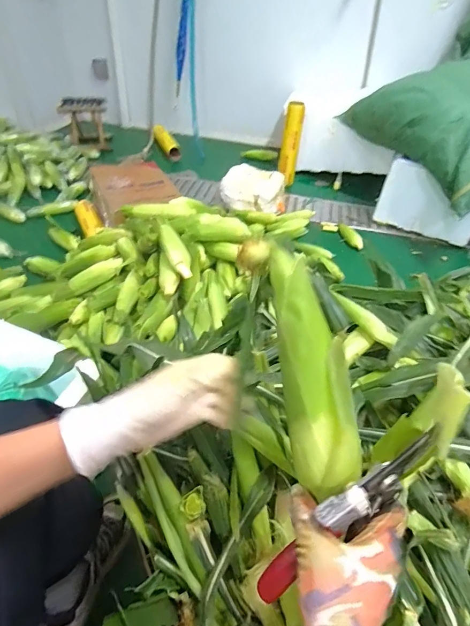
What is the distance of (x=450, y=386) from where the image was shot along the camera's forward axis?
269 mm

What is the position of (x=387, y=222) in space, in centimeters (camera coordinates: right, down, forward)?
(75.8, -44.9, 178.1)

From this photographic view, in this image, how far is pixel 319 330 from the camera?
0.32 meters

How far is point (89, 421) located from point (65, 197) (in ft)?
5.61

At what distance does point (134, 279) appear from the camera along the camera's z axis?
1.07m

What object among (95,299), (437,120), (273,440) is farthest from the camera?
(437,120)

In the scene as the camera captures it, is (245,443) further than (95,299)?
No

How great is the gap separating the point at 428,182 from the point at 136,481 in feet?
5.58

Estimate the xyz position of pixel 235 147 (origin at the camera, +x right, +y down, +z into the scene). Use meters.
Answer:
(0.005, -1.069, 2.311)

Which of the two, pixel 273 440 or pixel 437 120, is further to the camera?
pixel 437 120

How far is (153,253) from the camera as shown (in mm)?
1068

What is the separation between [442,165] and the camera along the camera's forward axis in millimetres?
1361

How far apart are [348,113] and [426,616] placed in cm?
199.1

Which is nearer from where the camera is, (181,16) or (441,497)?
(441,497)

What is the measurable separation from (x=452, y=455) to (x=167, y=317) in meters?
0.74

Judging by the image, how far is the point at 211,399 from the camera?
1.286 ft

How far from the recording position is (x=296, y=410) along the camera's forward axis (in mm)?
318

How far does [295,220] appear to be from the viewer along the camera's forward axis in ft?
5.53

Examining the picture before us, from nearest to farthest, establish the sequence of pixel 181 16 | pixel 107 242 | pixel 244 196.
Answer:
pixel 107 242
pixel 244 196
pixel 181 16

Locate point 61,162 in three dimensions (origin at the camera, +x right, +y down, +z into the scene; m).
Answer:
(-0.883, -0.765, 1.826)

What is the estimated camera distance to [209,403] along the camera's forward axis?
39.1 centimetres

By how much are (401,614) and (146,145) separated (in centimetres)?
239.9

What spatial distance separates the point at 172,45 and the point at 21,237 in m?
1.64
